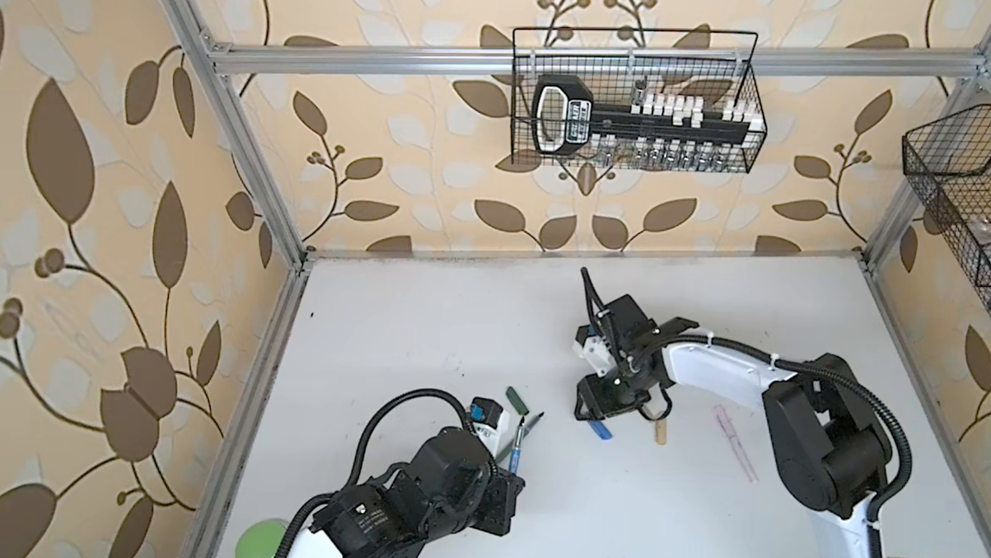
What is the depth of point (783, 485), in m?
0.606
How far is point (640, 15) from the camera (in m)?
0.895
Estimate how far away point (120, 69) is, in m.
0.786
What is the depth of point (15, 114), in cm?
63.9
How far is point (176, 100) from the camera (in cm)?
89.1
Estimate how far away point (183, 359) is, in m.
0.915
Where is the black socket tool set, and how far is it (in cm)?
(566, 117), 84.8 cm
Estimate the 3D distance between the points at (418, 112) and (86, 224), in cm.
50.6
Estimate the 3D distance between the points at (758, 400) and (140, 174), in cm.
83.3
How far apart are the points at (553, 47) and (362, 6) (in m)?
0.287
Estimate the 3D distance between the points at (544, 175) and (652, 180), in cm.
20.0
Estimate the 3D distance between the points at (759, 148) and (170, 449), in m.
0.954
